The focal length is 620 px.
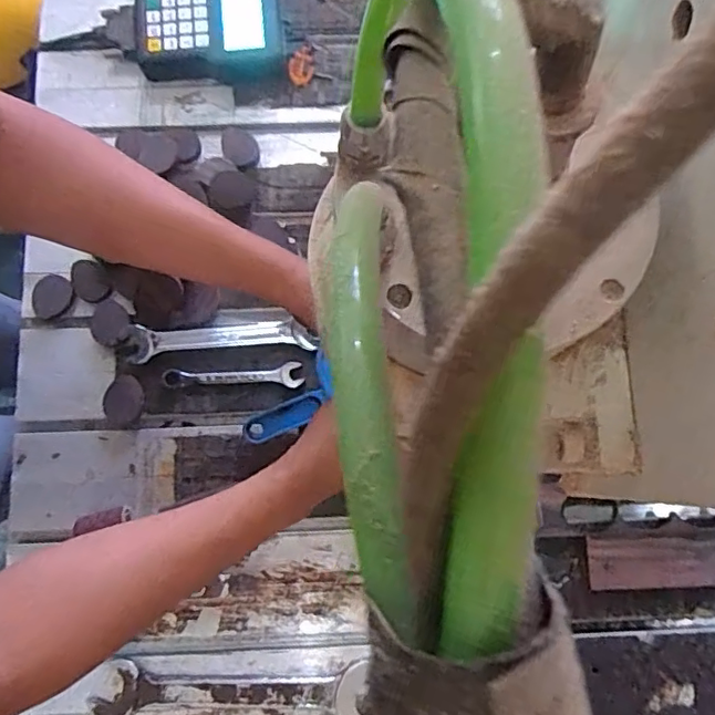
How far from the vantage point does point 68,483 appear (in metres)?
0.567

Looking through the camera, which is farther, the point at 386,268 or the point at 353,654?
the point at 353,654

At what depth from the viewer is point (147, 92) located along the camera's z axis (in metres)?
0.647

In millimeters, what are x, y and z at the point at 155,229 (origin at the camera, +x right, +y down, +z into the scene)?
(-143, -91, 437)

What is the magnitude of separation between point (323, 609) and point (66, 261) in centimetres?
40.8

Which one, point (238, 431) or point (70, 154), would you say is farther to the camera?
point (238, 431)

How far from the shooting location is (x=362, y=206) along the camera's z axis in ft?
0.606

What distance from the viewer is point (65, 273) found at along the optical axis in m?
0.602

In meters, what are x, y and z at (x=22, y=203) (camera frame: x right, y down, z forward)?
(-0.225, -0.104, 0.414)

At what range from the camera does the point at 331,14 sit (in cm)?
66.6

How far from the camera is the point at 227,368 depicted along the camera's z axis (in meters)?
0.588

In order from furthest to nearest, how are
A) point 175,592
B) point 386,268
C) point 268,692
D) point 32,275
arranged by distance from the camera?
point 32,275, point 268,692, point 175,592, point 386,268

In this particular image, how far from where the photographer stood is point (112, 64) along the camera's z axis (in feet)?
2.126

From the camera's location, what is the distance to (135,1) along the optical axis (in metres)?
0.627

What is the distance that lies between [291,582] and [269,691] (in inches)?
3.57

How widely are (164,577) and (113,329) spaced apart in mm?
269

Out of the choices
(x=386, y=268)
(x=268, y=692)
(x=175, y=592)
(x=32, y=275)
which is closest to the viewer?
(x=386, y=268)

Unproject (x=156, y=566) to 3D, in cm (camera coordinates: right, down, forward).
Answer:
(-13.6, 14.2, 41.8)

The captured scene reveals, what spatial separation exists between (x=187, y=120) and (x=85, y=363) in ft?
0.893

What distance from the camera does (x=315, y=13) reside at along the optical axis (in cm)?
66.6

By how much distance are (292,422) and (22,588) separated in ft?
0.830

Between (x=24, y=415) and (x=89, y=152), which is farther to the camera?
(x=24, y=415)

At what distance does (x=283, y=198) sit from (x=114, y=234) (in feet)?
0.737
